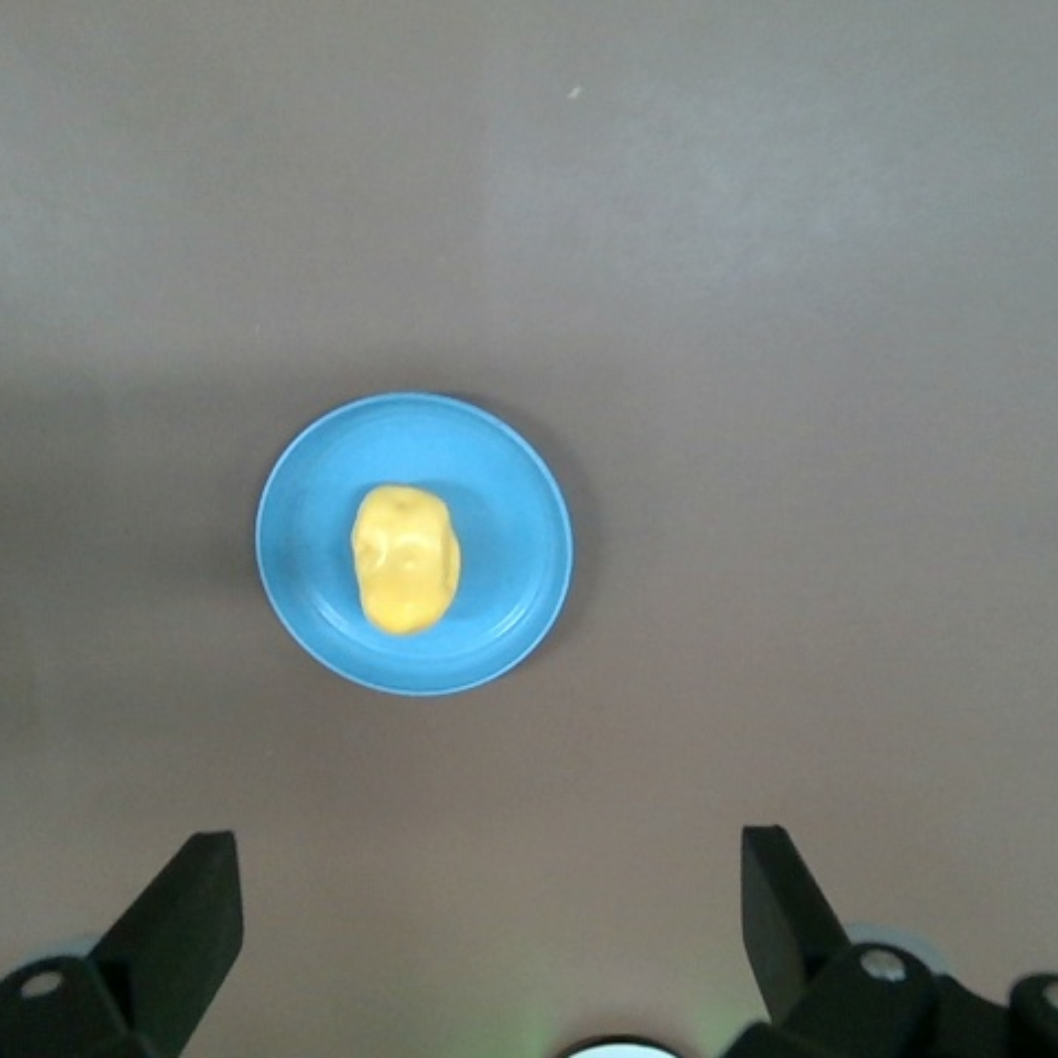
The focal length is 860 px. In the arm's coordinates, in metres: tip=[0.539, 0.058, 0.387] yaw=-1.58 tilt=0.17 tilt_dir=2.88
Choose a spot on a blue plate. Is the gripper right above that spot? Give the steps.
Blue plate: at (433, 441)
Spot straight below the gripper: (549, 456)
Gap right in the picture ≈ -0.071 m
Gap up in the picture ≈ 0.010 m
Picture right, in the arm's axes = (cos(yaw), sin(yaw)) = (cos(-1.58), sin(-1.58)) = (-0.009, -1.000)
Picture up, in the arm's axes = (-sin(yaw), cos(yaw)) = (1.000, -0.009)
Move = gap right × picture right + gap up × picture up = -0.071 × (-0.009, -1.000) + 0.010 × (1.000, -0.009) = (0.011, 0.071) m
Goal = tip + move = (0.539, 0.058) + (0.011, 0.071) = (0.550, 0.129) m
Length of the move = √(0.011² + 0.071²) = 0.072 m
Lined up (within 0.02 m)? 0.072 ≥ 0.02, so no
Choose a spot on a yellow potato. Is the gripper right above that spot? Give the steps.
Yellow potato: at (402, 538)
Spot straight below the gripper: (549, 456)
Gap right in the picture ≈ -0.085 m
Gap up in the picture ≈ -0.038 m
Picture right, in the arm's axes = (cos(yaw), sin(yaw)) = (cos(-1.58), sin(-1.58)) = (-0.009, -1.000)
Picture up, in the arm's axes = (-sin(yaw), cos(yaw)) = (1.000, -0.009)
Move = gap right × picture right + gap up × picture up = -0.085 × (-0.009, -1.000) + (-0.038) × (1.000, -0.009) = (-0.037, 0.085) m
Goal = tip + move = (0.539, 0.058) + (-0.037, 0.085) = (0.502, 0.143) m
Length of the move = √((-0.037)² + 0.085²) = 0.093 m
Lined up (within 0.02 m)? 0.093 ≥ 0.02, so no
